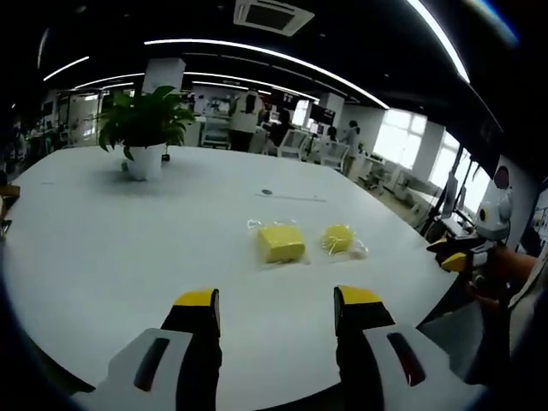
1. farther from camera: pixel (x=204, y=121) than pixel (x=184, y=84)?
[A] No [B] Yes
[A]
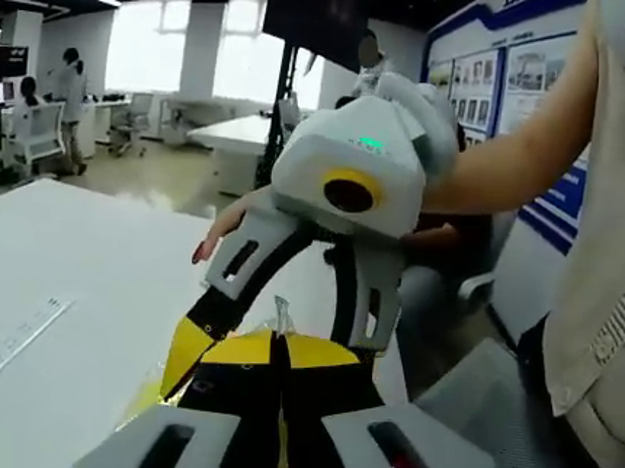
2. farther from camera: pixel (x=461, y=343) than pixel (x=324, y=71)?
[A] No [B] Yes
[A]
